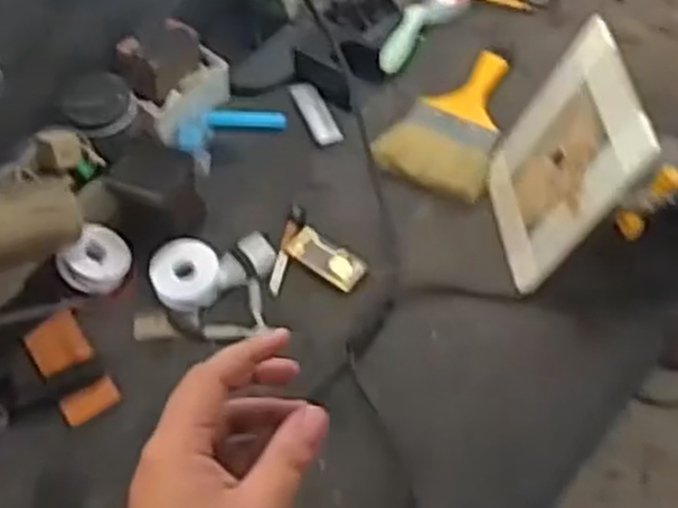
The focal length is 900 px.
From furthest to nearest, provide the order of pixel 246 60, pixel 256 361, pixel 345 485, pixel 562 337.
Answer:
pixel 246 60 → pixel 562 337 → pixel 345 485 → pixel 256 361

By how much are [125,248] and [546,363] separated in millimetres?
398

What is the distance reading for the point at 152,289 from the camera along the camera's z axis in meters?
0.83

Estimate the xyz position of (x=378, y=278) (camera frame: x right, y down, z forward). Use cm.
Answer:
(3.6, 2.1, 84.2)

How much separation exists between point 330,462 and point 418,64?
463 mm

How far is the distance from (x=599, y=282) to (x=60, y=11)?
0.56 metres

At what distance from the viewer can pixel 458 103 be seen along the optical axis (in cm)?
93.1

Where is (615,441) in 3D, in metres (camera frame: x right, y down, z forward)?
(0.453, 0.303, 1.525)

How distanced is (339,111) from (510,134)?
7.10 inches

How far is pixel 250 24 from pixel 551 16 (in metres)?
0.35

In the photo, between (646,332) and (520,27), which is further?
(520,27)

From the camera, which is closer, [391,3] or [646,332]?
[646,332]

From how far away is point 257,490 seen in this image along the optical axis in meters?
0.42

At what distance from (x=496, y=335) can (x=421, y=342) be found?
0.220 feet

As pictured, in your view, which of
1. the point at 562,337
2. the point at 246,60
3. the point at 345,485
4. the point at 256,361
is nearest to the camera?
the point at 256,361

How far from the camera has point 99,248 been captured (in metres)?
0.83

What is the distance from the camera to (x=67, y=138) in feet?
2.80

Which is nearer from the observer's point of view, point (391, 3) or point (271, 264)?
point (271, 264)

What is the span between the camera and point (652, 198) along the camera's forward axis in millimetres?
795

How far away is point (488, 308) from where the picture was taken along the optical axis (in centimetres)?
82.6

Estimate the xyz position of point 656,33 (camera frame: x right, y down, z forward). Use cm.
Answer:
(36.1, -25.3, 101.7)

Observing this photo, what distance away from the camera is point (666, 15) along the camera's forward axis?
103.1cm

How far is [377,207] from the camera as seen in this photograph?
2.875 feet
